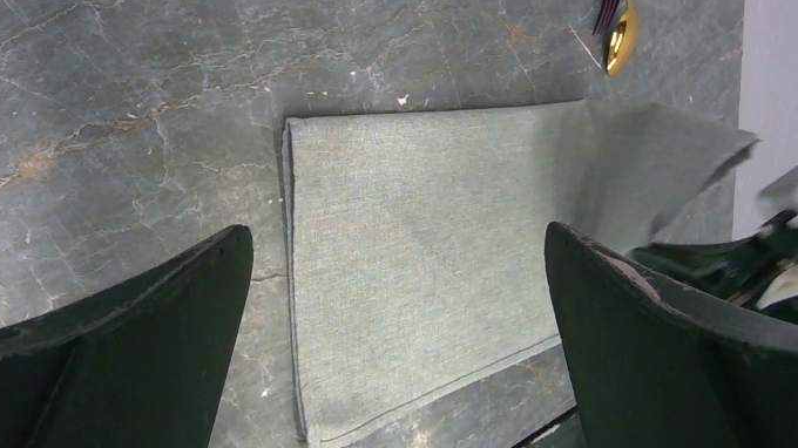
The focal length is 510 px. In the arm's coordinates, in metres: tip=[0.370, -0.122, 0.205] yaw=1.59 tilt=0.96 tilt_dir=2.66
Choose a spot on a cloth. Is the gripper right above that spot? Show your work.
Cloth: pixel (426, 192)
Going straight down, the gripper lands at: (217, 179)
Offset right in the picture: about 0.163 m
Offset up in the picture: about -0.022 m
Picture right, in the arm's axes = (cos(yaw), sin(yaw)) = (cos(1.59), sin(1.59)) = (-0.019, 1.000)
Picture up, in the arm's axes = (-sin(yaw), cos(yaw)) = (-1.000, -0.019)
Move = offset right * picture right + offset up * picture up = 0.163 * (-0.019, 1.000) + (-0.022) * (-1.000, -0.019) = (0.019, 0.163) m
Goal = tip + move = (0.370, -0.122) + (0.019, 0.163) = (0.389, 0.041) m
Length of the move = sqrt(0.019^2 + 0.163^2) = 0.164 m
Lined up (within 0.02 m)? 0.164 >= 0.02, so no
